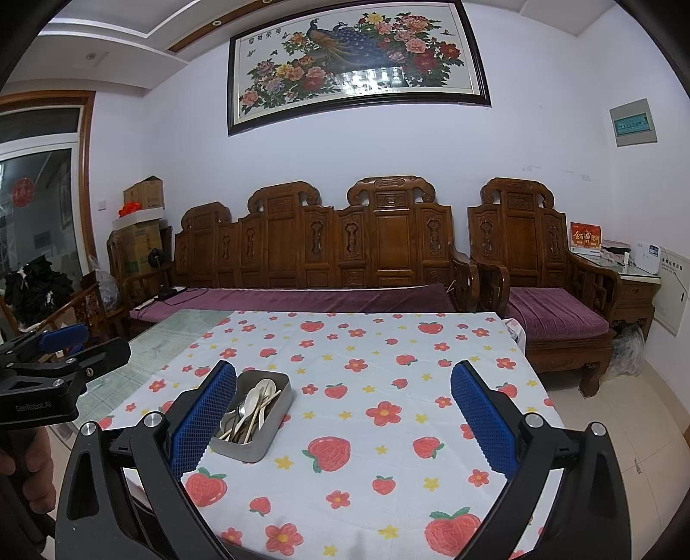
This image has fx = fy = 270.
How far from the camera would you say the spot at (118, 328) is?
4.7 ft
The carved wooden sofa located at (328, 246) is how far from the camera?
5.3 ft
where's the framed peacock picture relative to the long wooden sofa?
It's hanging on the wall above the sofa.
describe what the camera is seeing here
A living room with carved wooden seating with purple cushions, a big framed peacock-and-flowers picture on the wall, and a table in front with a strawberry-print cloth and a grey container of utensils, with gripper parts visible at the edges.
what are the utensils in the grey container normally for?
eating or serving food
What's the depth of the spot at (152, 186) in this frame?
5.7 ft
